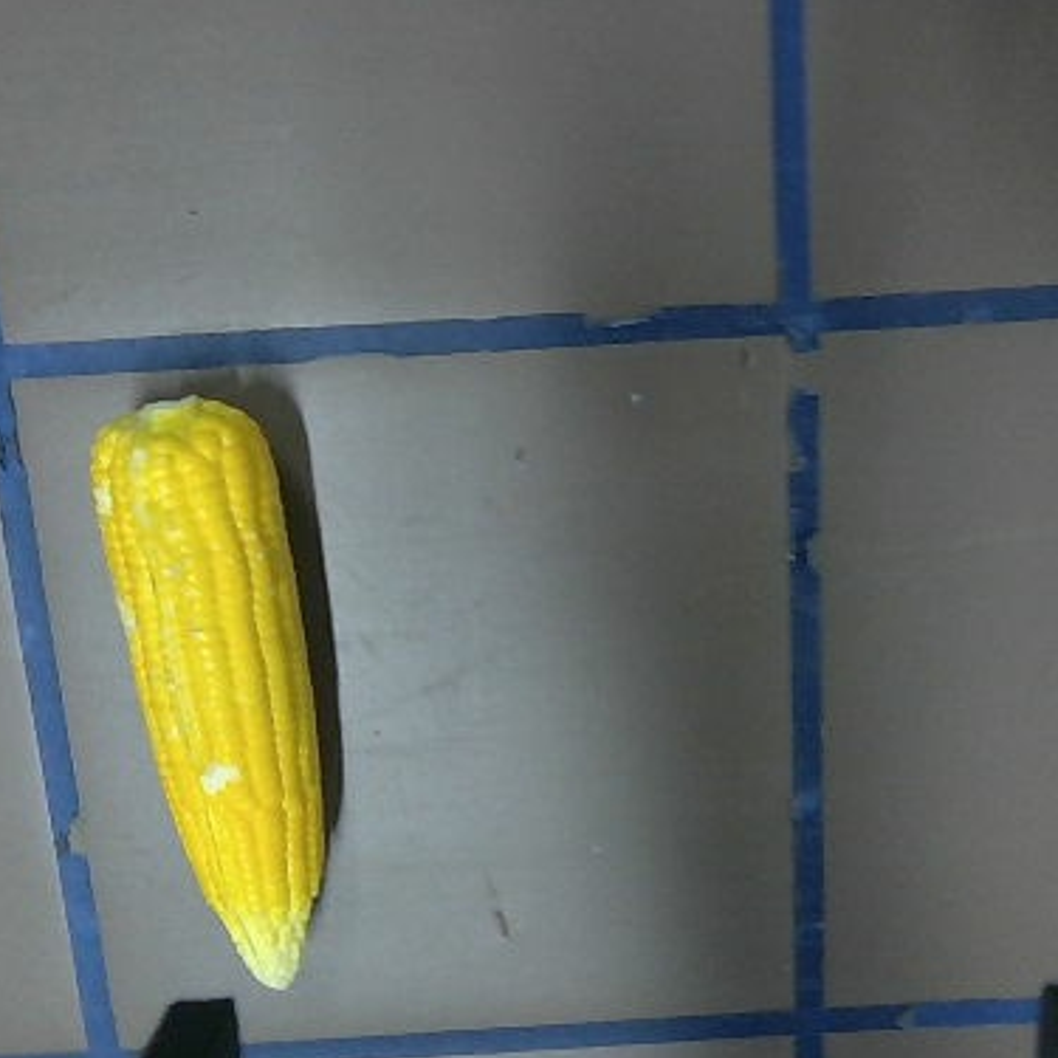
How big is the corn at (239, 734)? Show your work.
Real span ≈ 17.0 cm
Opposite edges: (165, 404), (294, 974)
Span in the image = √((294 − 165)² + (974 − 404)²) = 584 px
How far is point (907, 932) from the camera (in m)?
0.415
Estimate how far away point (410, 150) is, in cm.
34.3
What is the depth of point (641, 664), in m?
0.386
